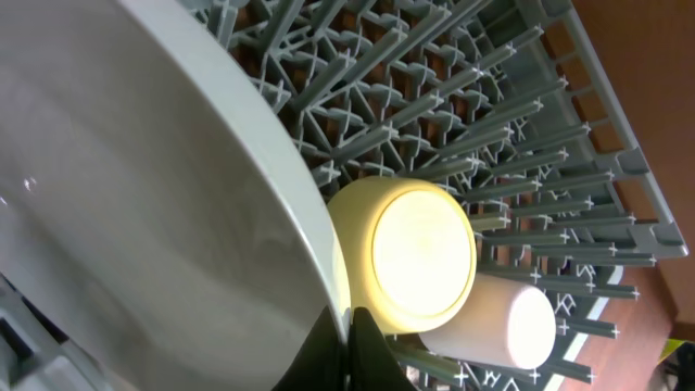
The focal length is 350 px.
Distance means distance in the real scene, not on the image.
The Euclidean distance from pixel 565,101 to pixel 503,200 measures 12.8 centimeters.
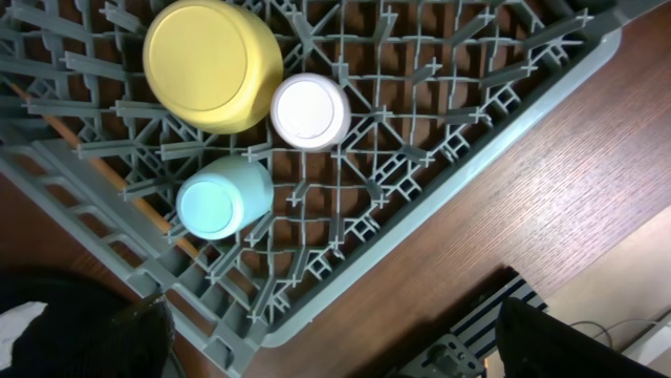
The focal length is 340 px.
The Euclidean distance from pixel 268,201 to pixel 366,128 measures 12.5 centimeters.
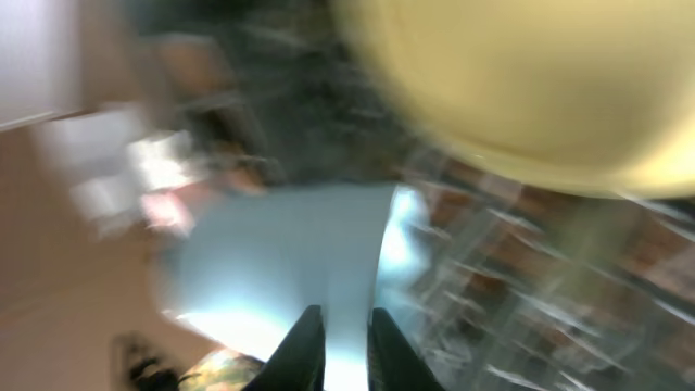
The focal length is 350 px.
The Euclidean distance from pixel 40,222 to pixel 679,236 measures 116.8 centimeters.
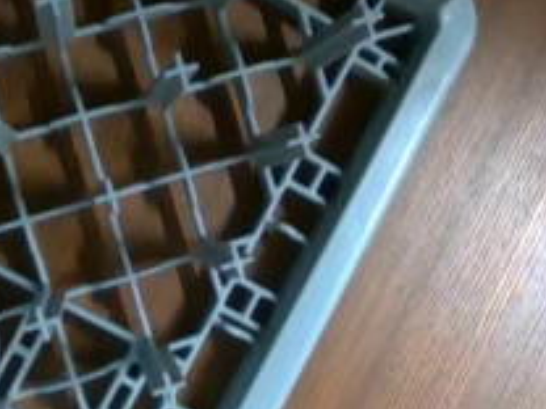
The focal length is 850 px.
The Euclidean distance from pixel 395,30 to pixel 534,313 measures 16.4 centimeters.
